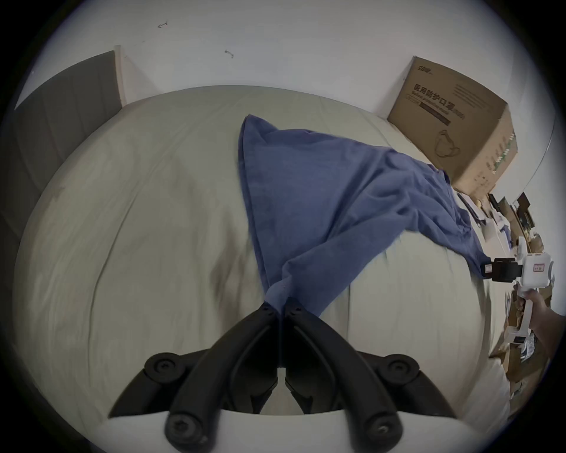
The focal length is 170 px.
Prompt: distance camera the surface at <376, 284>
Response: Maybe 14.7 centimeters.

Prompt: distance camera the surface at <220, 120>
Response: Maybe 29.3 centimeters.

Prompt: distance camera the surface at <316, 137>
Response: Maybe 25.9 centimeters.

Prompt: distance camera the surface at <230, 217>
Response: Maybe 16.1 centimeters.

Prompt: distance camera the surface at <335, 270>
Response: Maybe 14.2 centimeters.

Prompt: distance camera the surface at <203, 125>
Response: Maybe 27.2 centimeters.

